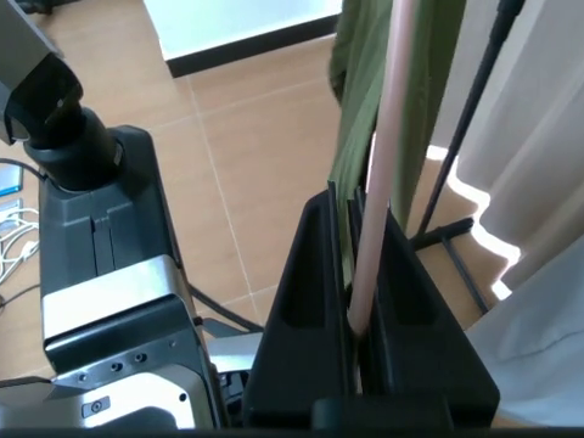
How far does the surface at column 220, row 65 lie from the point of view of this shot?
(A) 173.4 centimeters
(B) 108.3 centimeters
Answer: (A)
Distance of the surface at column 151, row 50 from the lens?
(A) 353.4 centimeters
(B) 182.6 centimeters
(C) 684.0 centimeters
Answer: (B)
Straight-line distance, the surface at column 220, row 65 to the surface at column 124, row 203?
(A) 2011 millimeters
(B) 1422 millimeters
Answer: (B)
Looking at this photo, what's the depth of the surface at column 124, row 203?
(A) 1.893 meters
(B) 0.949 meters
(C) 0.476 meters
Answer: (C)
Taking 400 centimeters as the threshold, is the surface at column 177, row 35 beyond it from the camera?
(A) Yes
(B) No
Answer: (B)
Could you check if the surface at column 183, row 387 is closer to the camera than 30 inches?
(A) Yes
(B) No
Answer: (A)
